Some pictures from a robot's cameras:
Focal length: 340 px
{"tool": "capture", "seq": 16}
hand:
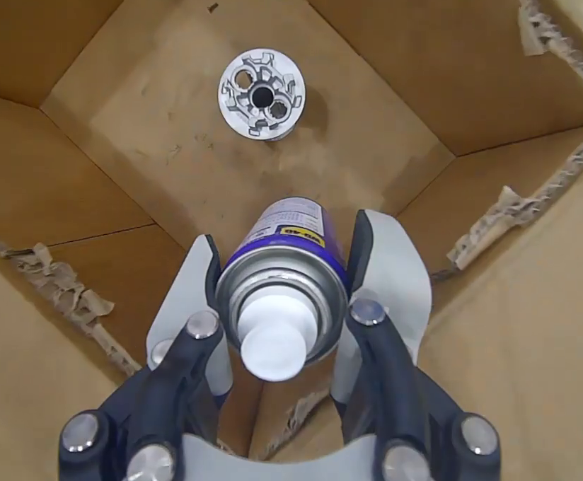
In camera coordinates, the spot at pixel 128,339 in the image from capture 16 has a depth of 17 centimeters.
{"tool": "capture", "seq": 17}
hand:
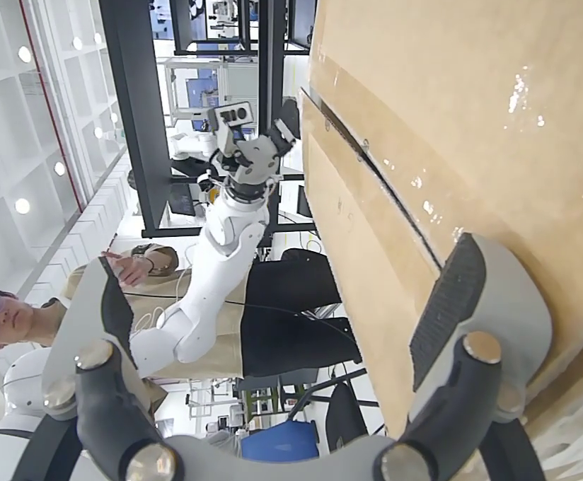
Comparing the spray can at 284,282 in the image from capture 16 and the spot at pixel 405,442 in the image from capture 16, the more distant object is the spray can at 284,282 in the image from capture 16.
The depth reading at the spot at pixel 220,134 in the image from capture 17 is 43 centimeters.
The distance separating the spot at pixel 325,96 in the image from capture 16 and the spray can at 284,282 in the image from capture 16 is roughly 22 centimeters.
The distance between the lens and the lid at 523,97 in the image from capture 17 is 8 centimeters.
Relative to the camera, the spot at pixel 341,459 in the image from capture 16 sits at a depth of 6 centimeters.
